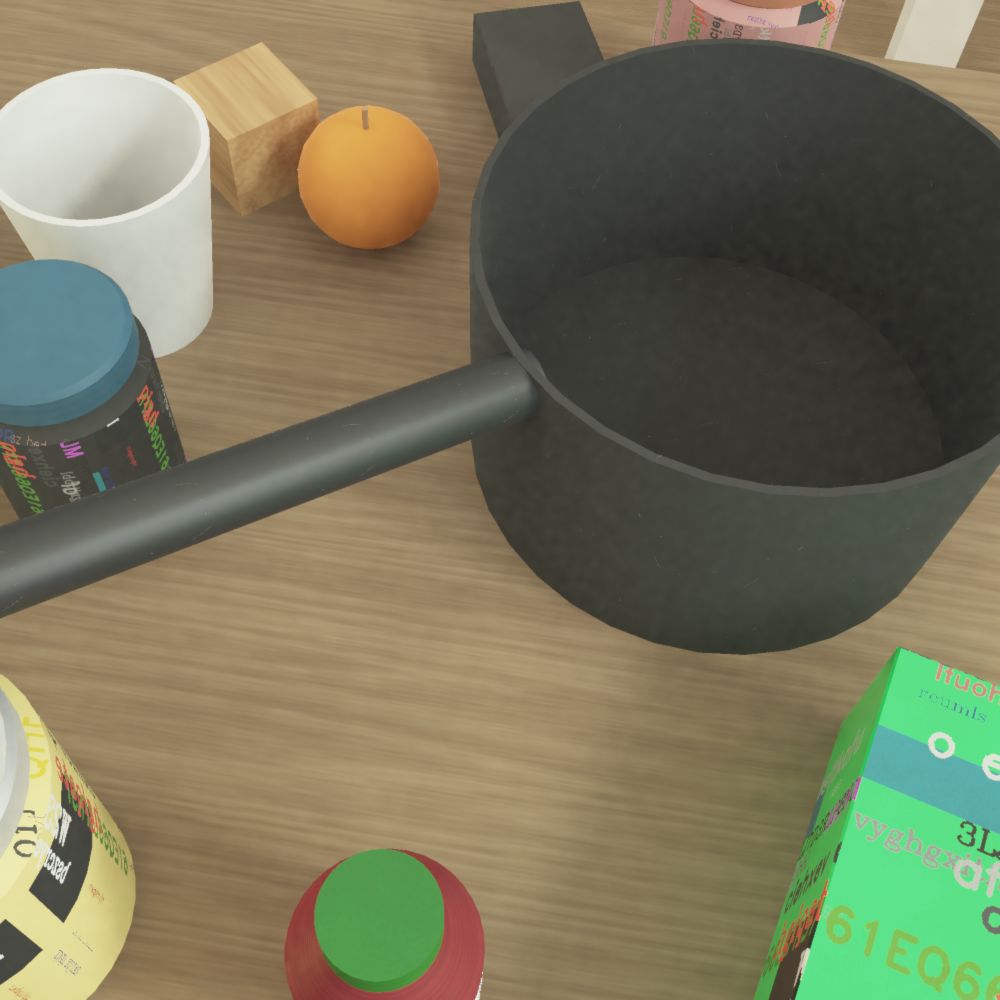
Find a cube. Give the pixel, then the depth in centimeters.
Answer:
[253, 125], 53.1 centimeters

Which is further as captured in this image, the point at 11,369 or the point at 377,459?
the point at 11,369

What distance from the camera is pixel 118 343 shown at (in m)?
0.391

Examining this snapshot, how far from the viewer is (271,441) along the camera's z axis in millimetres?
346

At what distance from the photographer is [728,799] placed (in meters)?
0.432

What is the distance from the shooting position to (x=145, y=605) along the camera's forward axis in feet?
1.515

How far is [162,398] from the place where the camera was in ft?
1.410

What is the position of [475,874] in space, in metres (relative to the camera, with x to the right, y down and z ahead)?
(-0.008, 0.124, 0.415)

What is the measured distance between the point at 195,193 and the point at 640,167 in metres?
0.176

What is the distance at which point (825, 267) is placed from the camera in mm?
539

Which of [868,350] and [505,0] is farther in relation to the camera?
[505,0]

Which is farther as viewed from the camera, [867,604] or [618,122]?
[618,122]

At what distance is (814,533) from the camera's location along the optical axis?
15.00 inches

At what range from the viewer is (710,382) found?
0.521 m

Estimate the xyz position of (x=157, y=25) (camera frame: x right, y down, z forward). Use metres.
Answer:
(-0.171, -0.237, 0.630)

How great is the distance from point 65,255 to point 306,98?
0.465 feet

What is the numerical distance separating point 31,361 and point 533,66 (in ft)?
0.978

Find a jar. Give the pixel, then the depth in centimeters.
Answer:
(76,388), 38.3 centimeters

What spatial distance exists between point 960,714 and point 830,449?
0.153 metres
